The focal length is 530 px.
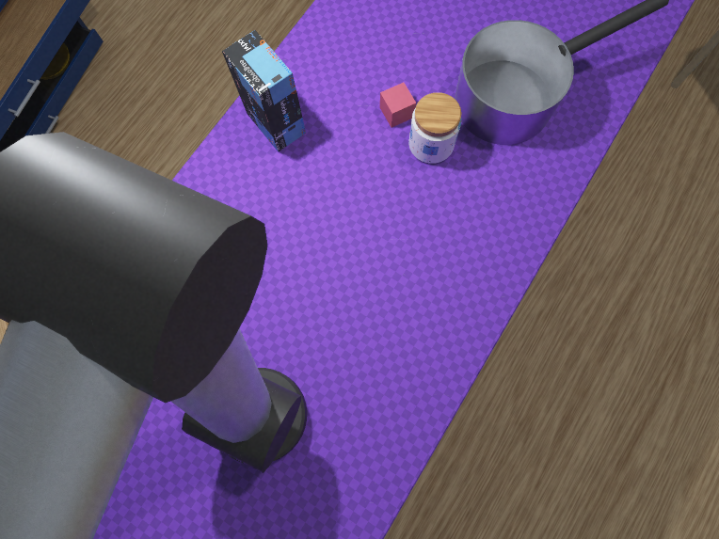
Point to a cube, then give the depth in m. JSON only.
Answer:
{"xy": [397, 104], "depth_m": 0.866}

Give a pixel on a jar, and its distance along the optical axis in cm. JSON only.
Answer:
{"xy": [435, 127], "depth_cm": 79.2}

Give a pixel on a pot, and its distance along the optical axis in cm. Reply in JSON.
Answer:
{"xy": [525, 73], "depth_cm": 92.3}

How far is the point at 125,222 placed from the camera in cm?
22.9

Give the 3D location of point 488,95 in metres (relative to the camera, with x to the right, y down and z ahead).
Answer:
(0.221, -0.297, 0.912)

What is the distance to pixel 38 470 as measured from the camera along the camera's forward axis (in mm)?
243

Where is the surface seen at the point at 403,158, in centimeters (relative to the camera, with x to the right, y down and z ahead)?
(7.3, -18.5, 88.7)

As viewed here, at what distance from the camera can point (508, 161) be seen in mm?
882

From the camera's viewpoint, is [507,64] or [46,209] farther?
[507,64]

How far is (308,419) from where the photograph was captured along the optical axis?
77.5 centimetres

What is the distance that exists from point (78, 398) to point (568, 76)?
0.822 metres

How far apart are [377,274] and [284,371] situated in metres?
0.206

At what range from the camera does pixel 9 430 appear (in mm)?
240

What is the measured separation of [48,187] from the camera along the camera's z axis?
23.4 centimetres

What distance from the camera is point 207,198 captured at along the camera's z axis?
258 mm

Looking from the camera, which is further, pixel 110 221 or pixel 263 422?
pixel 263 422

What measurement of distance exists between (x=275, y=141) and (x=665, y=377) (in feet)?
4.736

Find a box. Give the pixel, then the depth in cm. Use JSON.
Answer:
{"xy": [265, 89], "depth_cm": 74.1}

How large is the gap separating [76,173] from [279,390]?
1.477 feet

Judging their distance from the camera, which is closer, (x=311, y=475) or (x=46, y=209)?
(x=46, y=209)

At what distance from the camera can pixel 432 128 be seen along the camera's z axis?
0.792 metres
